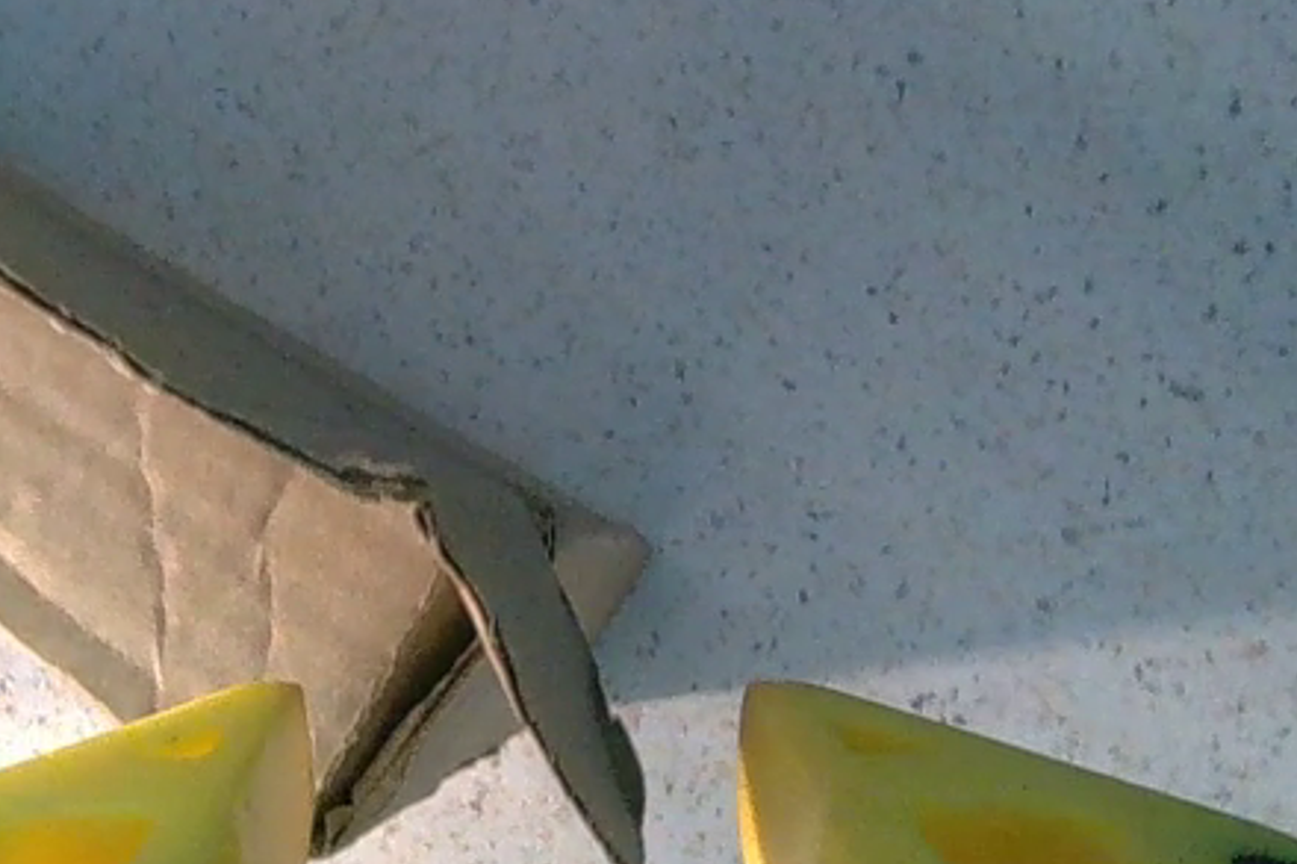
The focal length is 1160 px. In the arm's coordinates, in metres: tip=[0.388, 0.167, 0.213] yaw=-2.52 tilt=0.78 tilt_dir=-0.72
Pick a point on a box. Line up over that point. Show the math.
Box: at (190, 508)
Spot straight below the gripper: (703, 688)
Gap right in the picture ≈ -0.054 m
Gap up in the picture ≈ 0.025 m
Picture right, in the arm's axes = (cos(yaw), sin(yaw)) = (cos(-2.52), sin(-2.52)) = (-0.813, -0.582)
Picture up, in the arm's axes = (-sin(yaw), cos(yaw)) = (0.582, -0.813)
Move = gap right × picture right + gap up × picture up = -0.054 × (-0.813, -0.582) + 0.025 × (0.582, -0.813) = (0.058, 0.011) m
Goal = tip + move = (0.388, 0.167) + (0.058, 0.011) = (0.446, 0.178) m
Distance to move = √(0.058² + 0.011²) = 0.059 m
Lined up already (within 0.02 m)? 0.059 ≥ 0.02, so no
